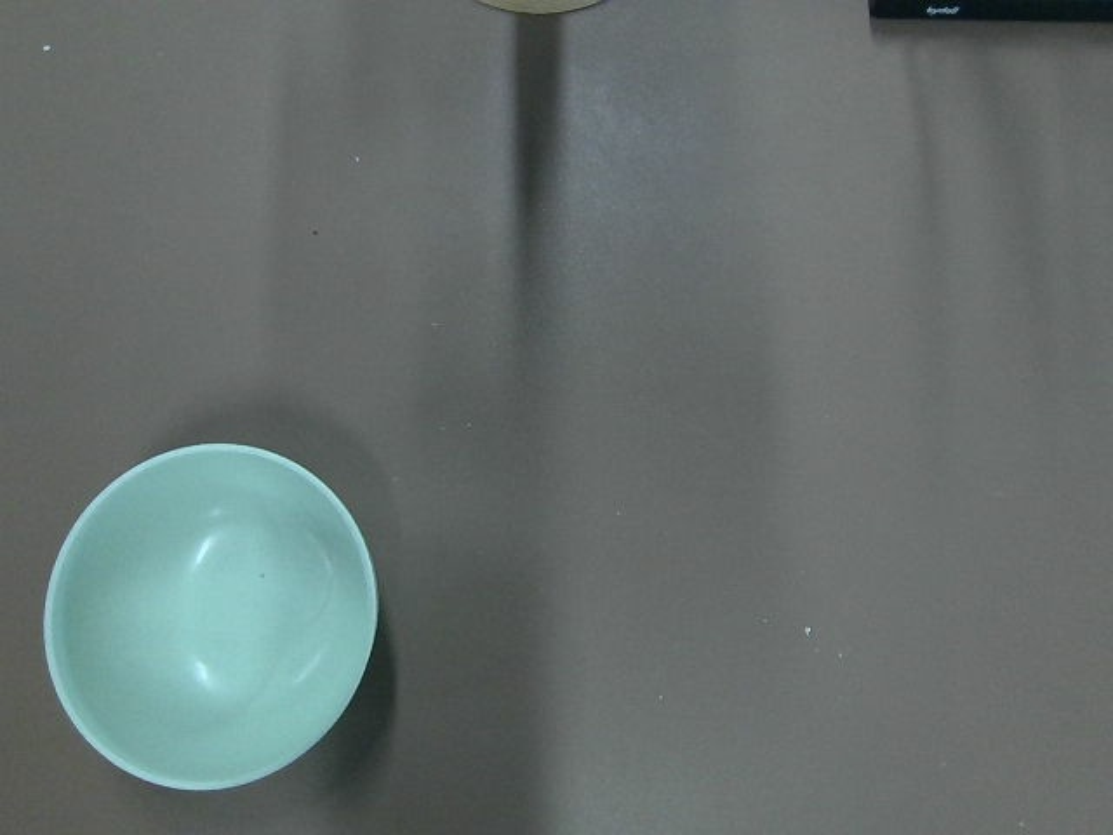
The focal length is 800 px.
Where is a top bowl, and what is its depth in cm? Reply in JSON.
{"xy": [214, 601], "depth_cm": 37.1}
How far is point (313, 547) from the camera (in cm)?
37.3
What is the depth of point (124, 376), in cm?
39.5
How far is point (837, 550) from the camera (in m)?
0.374
